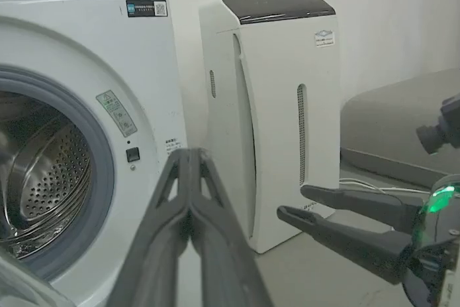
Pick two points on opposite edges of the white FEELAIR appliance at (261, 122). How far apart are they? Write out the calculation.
Real size ≈ 39.5 cm
Edges: (208, 126), (338, 117)
Apparent size = √((338 − 208)² + (126 − 117)²) = 130 px
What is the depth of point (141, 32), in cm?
48.1
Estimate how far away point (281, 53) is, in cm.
82.4
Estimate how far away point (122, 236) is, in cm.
54.8
